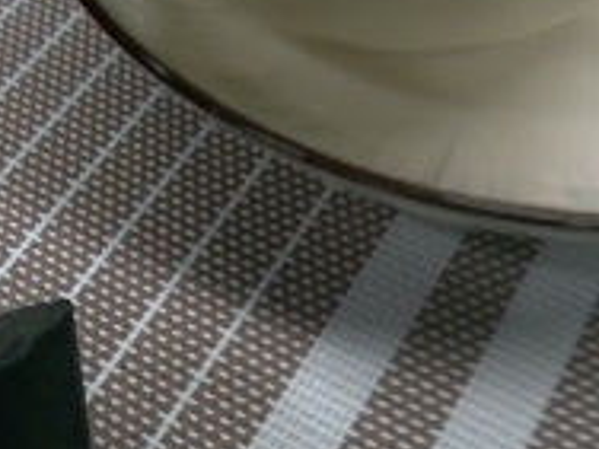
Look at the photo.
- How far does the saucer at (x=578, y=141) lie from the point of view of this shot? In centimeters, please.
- The saucer at (x=578, y=141) sits about 10.6 cm away.
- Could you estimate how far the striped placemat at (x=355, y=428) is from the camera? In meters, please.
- I'd estimate 0.096 m.
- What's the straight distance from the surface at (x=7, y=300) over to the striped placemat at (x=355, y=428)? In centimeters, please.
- Estimated: 5.8 cm.
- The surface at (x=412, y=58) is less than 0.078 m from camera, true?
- no
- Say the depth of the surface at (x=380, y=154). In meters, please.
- I'd estimate 0.100 m.
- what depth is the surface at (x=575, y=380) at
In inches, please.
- Approximately 3.8 in.
